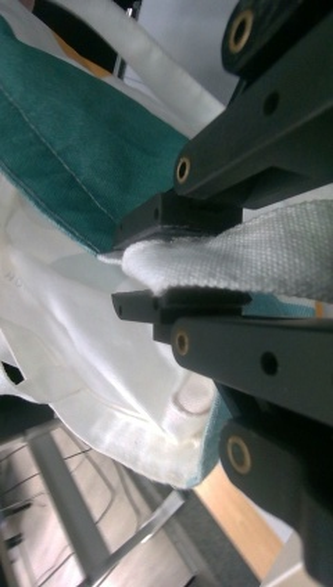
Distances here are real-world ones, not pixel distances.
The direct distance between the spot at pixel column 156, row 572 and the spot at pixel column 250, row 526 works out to 159.3 cm.
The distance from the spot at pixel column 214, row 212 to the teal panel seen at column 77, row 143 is 9.3 cm.
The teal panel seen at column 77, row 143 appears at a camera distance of 14.6 cm.
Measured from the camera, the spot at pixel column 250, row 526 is 39.7 cm away.
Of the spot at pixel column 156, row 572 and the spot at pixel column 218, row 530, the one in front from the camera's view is the spot at pixel column 218, row 530.
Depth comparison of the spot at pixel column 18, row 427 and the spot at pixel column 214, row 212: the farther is the spot at pixel column 18, row 427.
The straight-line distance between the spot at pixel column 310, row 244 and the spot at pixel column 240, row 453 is 5.3 cm.
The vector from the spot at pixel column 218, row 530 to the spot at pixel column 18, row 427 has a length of 121.1 cm.
